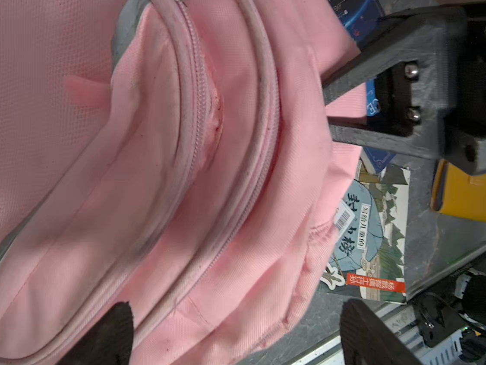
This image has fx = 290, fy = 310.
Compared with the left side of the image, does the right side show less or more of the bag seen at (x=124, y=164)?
Less.

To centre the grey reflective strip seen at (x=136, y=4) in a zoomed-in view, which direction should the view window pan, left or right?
Left.

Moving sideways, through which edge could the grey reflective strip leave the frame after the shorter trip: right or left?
Left.

